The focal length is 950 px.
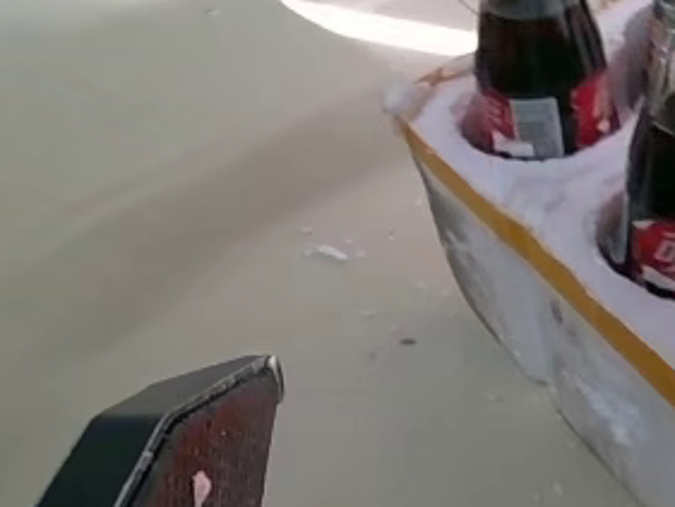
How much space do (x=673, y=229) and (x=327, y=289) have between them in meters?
0.22

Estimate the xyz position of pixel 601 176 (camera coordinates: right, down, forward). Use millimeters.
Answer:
(91, -27, 320)

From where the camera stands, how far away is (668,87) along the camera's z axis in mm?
250

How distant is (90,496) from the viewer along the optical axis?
70 mm

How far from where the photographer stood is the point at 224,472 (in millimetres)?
85

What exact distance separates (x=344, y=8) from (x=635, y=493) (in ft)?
1.48

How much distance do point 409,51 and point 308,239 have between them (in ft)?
0.60

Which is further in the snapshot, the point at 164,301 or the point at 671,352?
the point at 164,301

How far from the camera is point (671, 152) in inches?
10.09

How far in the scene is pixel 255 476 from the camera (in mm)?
93

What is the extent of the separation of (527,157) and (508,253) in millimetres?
40

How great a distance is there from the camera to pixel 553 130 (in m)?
0.33

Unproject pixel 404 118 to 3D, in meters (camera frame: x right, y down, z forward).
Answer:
(0.026, -0.050, 0.362)

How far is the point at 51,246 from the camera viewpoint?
539mm

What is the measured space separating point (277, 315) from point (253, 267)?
0.04 metres

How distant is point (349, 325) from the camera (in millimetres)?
435

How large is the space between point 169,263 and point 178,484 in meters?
0.43

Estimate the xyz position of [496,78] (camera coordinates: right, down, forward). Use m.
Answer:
(0.055, -0.060, 0.329)

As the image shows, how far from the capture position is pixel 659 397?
0.26m
